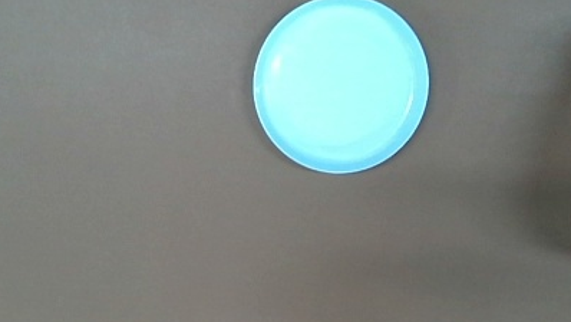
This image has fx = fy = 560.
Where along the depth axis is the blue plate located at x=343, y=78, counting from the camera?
About 23.7 in from the camera.

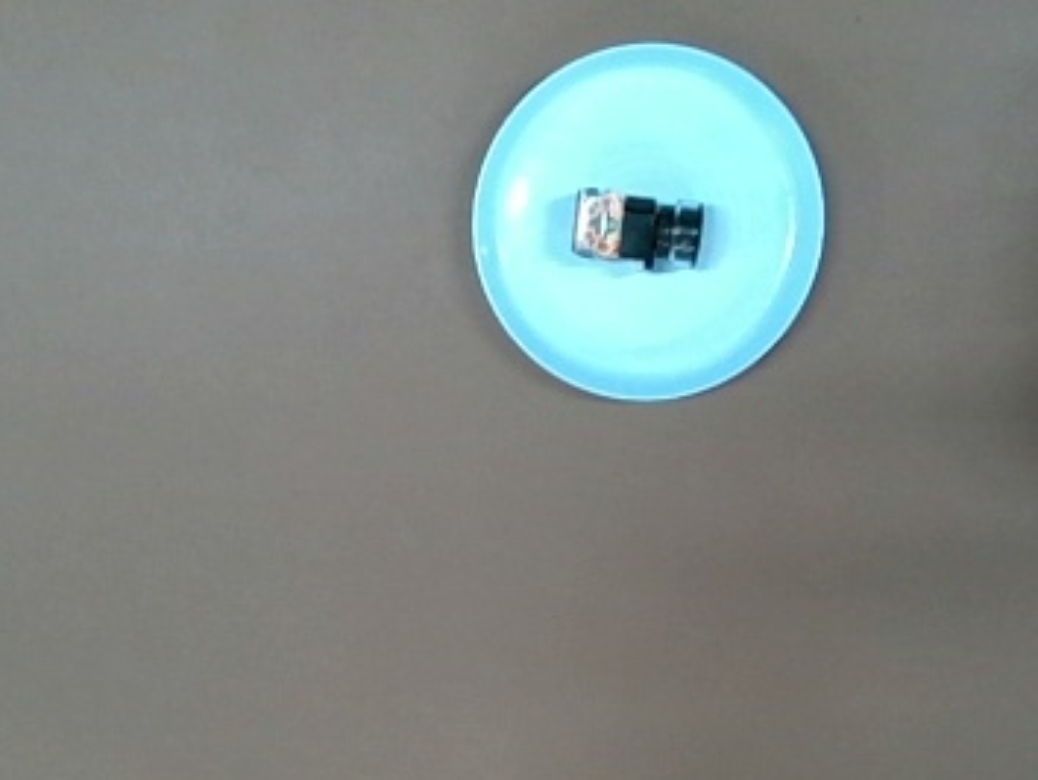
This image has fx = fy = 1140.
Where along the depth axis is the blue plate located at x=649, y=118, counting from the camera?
About 23.8 in from the camera.

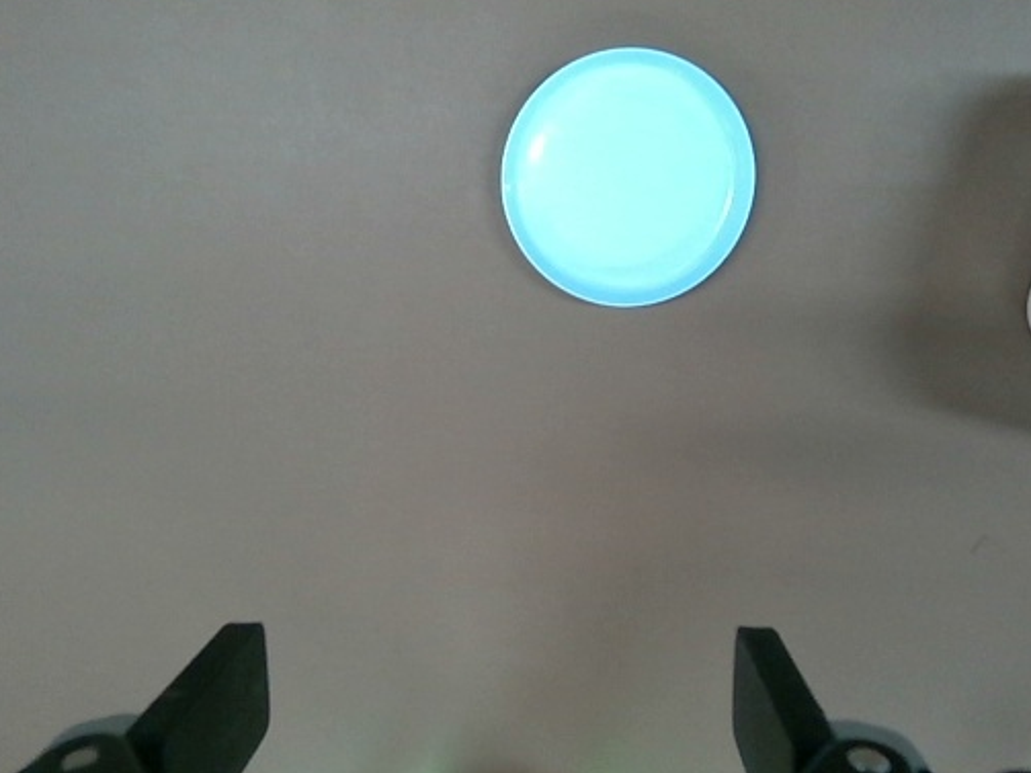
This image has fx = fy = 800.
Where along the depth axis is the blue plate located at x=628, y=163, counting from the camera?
About 23.3 in from the camera.

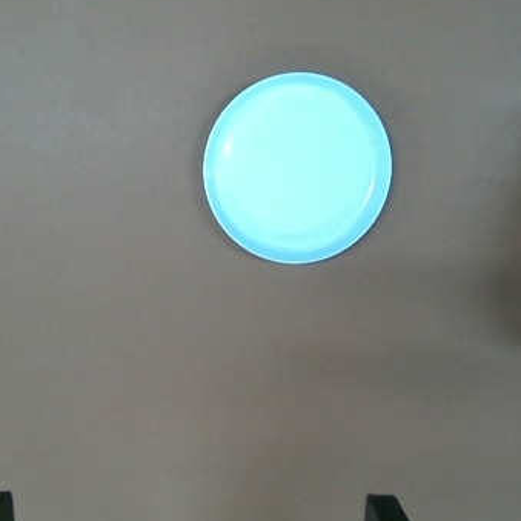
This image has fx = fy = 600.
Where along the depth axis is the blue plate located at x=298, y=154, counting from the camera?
About 23.6 in from the camera.

